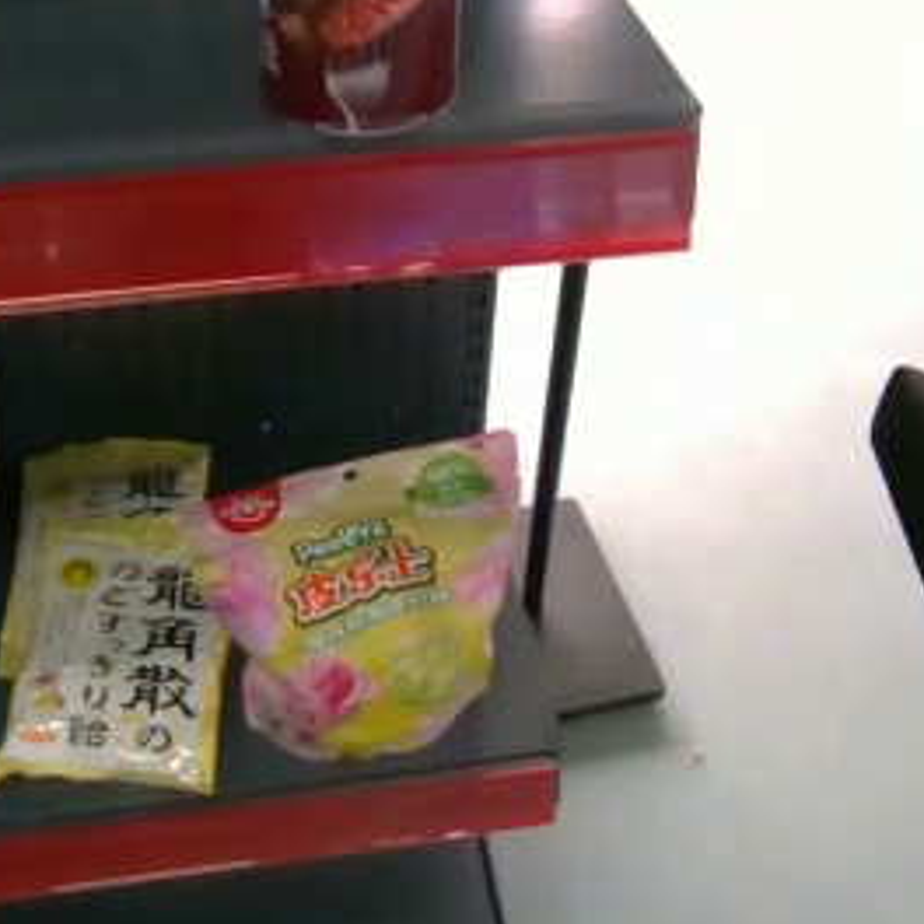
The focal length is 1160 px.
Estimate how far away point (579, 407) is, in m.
1.548
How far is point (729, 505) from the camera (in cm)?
144.7
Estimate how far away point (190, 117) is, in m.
0.375
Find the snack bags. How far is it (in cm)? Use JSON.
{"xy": [271, 607], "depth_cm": 60.4}
